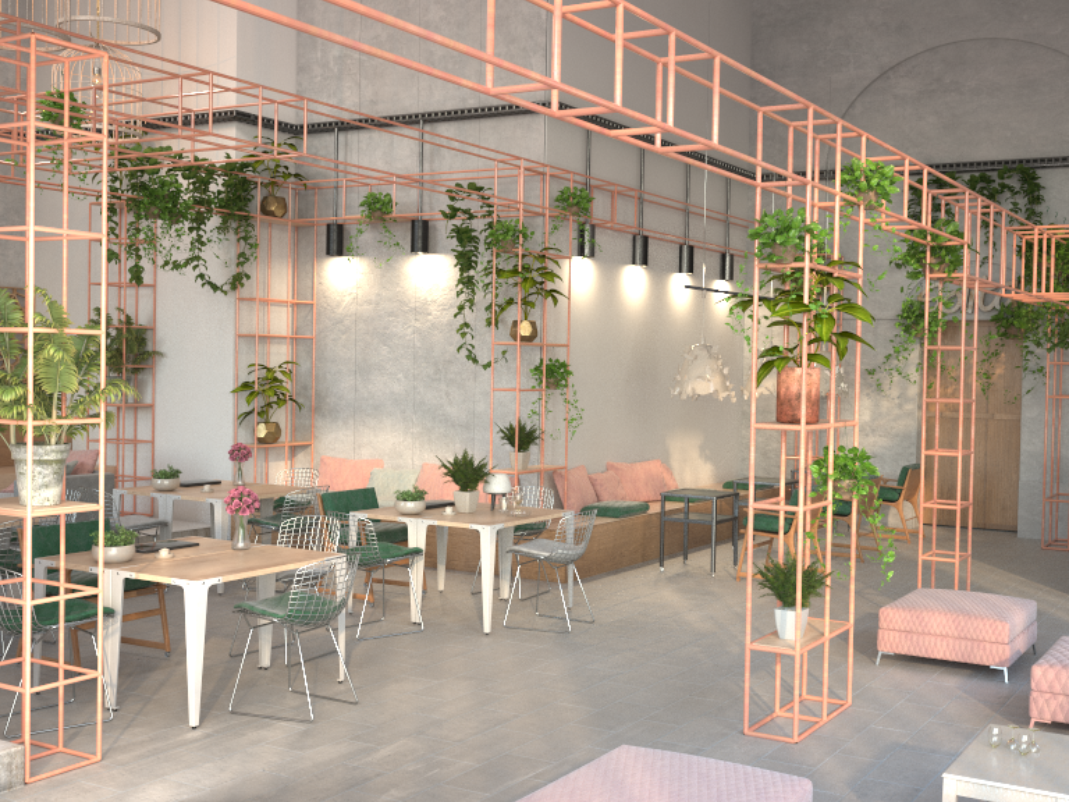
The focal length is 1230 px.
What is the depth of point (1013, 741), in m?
5.285
